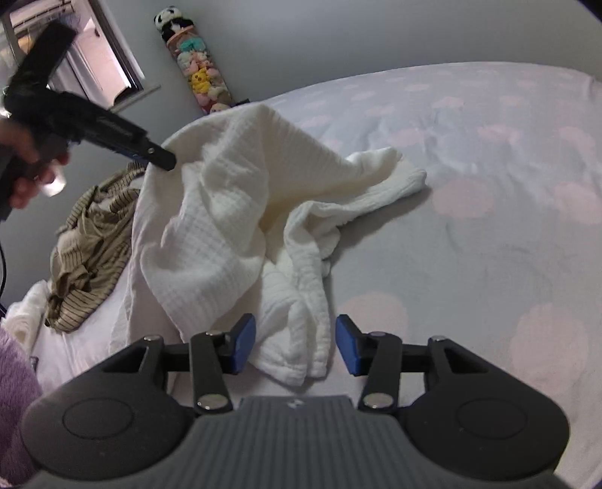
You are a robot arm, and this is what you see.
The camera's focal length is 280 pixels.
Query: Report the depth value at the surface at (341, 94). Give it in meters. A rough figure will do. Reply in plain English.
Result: About 0.74 meters.
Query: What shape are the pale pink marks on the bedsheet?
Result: Roundish spots
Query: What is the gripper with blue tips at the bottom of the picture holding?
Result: Nothing, it's open
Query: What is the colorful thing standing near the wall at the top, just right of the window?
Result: A tube of small plush toys
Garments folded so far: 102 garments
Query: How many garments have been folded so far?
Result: So far, 102 garments have been folded.
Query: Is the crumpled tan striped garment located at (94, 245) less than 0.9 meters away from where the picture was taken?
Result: yes
